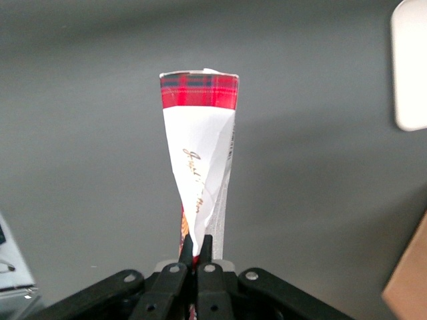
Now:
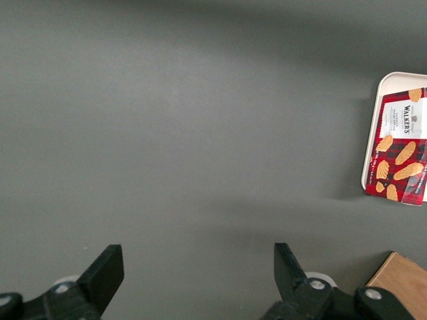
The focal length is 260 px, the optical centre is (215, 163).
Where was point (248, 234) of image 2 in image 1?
[301, 200]
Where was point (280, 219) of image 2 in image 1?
[327, 178]
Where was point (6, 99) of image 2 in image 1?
[54, 154]
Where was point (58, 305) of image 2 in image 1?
on the gripper
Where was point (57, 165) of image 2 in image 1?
[117, 194]
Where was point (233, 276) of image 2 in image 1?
[299, 239]
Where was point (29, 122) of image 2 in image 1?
[80, 167]
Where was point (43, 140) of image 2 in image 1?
[97, 178]
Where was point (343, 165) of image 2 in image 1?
[375, 109]
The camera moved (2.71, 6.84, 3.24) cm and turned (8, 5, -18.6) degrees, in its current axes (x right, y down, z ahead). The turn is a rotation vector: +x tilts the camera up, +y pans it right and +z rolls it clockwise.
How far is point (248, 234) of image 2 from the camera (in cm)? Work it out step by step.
In image 1: (301, 200)
Lens distortion: small
Without the rotation = (301, 200) rotated by (-8, -5, 18.6) degrees = (257, 259)
Shift in y = 259 - 234 = 25 px
Pixels from centre = 259 - 163 = 96 px
Depth = (focal length * move down - pixels from centre * move ahead) / shift = (260 * 6.84 - 96 * 3.24) / 25 = (1778.4 - 311.04) / 25 = 1467.36 / 25 = 58.7 cm
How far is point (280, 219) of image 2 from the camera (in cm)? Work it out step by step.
In image 1: (327, 178)
Lens distortion: small
Without the rotation = (327, 178) rotated by (-8, -5, 18.6) degrees = (288, 245)
Shift in y = 245 - 219 = 26 px
Pixels from centre = 245 - 163 = 82 px
Depth = (focal length * move down - pixels from centre * move ahead) / shift = (260 * 6.84 - 82 * 3.24) / 26 = (1778.4 - 265.68) / 26 = 1512.72 / 26 = 58.2 cm
